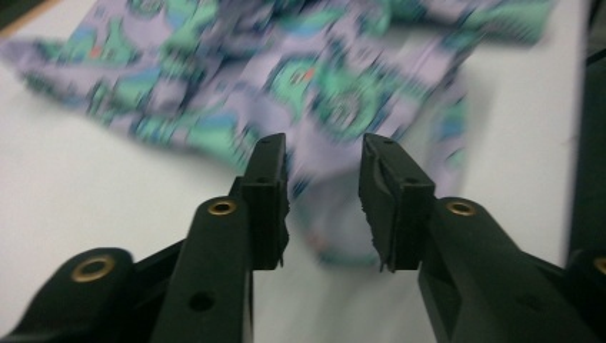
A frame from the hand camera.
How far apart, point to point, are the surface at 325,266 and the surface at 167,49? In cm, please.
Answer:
Approx. 16.2 cm.
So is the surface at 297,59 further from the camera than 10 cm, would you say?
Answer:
Yes.
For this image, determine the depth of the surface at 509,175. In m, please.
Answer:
Approx. 0.139 m.
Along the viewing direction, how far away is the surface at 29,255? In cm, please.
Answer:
Approx. 16.6 cm.
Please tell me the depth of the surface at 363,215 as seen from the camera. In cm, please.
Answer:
Approx. 13.6 cm.
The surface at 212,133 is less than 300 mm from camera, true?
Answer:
Yes.
